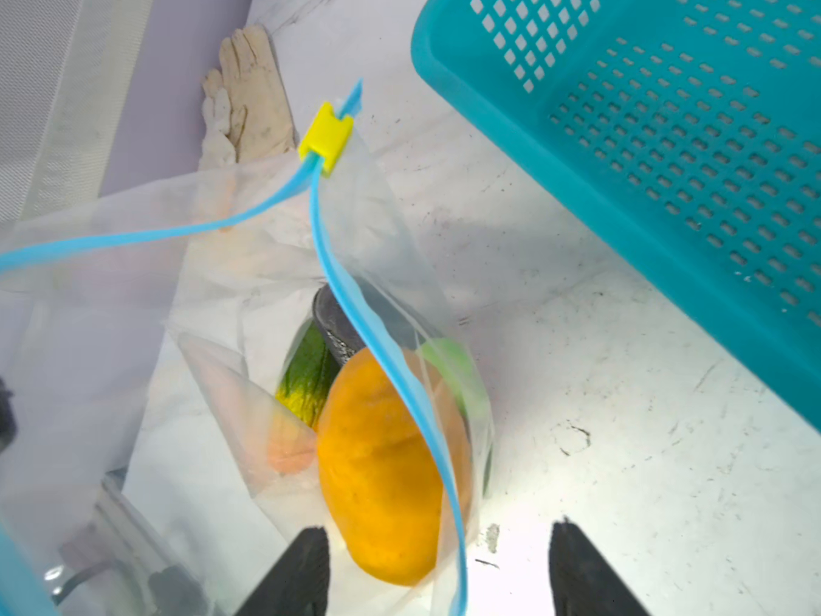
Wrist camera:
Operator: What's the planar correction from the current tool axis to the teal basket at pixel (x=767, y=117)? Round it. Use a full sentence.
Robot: To line the gripper up with the teal basket at pixel (x=767, y=117) in its own frame, it should move 0.19 m right and 0.08 m up.
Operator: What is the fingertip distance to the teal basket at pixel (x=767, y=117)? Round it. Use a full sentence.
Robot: Measured at the fingertips, my distance to the teal basket at pixel (x=767, y=117) is 0.28 m.
